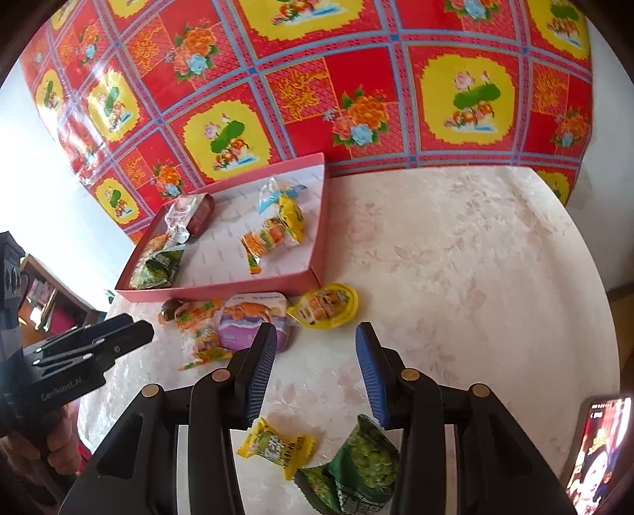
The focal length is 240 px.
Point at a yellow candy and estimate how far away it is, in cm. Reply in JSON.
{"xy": [331, 306], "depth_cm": 15.9}
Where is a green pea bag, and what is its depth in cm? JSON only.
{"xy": [364, 469], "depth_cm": 8.5}
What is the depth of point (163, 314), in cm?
20.7
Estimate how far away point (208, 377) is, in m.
0.072
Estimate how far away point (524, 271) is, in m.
0.140
